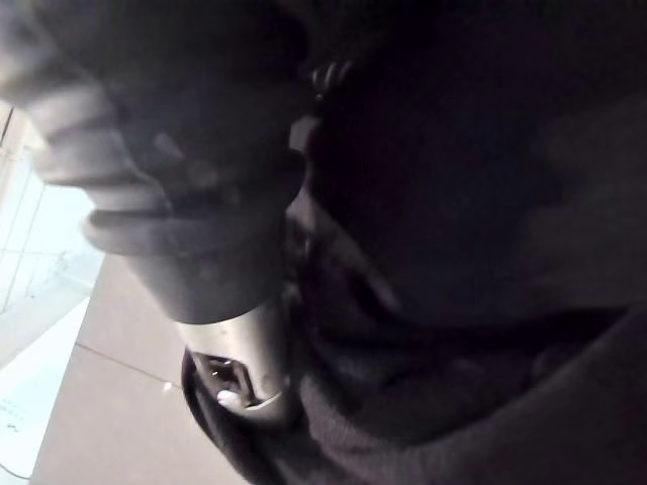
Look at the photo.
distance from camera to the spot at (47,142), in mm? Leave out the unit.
51
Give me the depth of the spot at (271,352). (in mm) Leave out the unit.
71
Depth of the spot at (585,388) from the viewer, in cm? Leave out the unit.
6.6
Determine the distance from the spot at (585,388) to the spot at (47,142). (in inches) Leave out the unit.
4.6
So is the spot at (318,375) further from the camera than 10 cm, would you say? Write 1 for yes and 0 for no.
0
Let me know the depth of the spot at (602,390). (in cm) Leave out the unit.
6.5
